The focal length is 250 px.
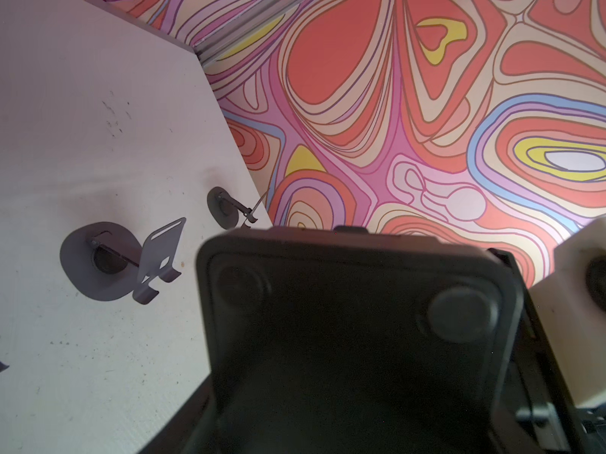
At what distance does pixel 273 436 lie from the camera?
0.202 ft

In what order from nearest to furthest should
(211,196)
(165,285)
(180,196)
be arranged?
(165,285), (180,196), (211,196)

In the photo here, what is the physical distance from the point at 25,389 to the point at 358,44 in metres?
0.72

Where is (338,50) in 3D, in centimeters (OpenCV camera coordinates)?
(8.8, -39.5, 59.5)

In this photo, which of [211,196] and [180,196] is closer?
[180,196]

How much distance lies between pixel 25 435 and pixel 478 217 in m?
0.78

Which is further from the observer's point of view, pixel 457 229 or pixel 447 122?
pixel 457 229

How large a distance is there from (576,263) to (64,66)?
0.51 metres

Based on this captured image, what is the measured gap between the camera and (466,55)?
1.720ft

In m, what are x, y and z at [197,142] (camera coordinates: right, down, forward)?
(-0.207, -0.157, 0.524)

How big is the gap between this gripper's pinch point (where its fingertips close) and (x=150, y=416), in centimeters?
30.6

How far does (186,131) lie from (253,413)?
1.745ft

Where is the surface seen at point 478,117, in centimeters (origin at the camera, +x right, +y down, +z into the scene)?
(40.6, -23.5, 54.6)

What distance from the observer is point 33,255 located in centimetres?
25.9

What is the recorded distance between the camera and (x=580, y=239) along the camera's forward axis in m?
0.08

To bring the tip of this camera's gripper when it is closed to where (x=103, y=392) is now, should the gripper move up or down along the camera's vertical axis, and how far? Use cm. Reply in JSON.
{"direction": "down", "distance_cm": 10.3}

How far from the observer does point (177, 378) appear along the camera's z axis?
1.112ft

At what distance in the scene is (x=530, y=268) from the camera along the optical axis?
0.60m

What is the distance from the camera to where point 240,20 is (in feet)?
2.04

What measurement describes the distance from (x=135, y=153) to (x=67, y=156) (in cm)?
8.8

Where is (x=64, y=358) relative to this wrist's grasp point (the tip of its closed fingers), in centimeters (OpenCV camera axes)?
(-22.5, 6.3, 15.9)

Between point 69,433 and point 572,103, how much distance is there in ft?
3.01

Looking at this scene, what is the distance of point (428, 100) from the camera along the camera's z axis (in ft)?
1.86

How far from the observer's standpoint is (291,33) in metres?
0.62

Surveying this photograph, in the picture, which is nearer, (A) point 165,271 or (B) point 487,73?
(A) point 165,271

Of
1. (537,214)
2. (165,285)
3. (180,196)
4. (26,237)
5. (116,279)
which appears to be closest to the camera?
(26,237)

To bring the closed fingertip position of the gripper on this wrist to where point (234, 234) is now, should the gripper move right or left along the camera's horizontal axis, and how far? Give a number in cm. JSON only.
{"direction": "left", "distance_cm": 2.3}
